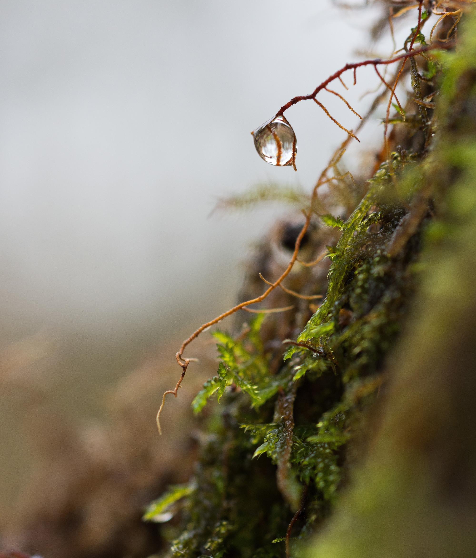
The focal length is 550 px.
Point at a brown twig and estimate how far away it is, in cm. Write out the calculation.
Pixel: (307, 221)
Edges: (159, 430), (430, 45)
Size in the image = sqrt((430 - 159)^2 + (430 - 45)^2) = 471 px
True size ≈ 3.7 cm
Distance from the camera = focal length * true size / size in the image = 550 * 3.7 / 471 = 4.3 cm
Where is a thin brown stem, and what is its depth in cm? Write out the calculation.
Pixel: (354, 66)
Edges: (276, 113), (447, 45)
Size in the image = sqrt((447 - 276)^2 + (113 - 45)^2) = 184 px
True size ≈ 1.4 cm
Distance from the camera = focal length * true size / size in the image = 550 * 1.4 / 184 = 4.2 cm
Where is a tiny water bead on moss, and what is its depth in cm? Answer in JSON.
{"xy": [276, 142], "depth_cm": 4.4}
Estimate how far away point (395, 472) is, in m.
0.027
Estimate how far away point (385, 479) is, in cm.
2.7
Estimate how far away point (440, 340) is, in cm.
2.7
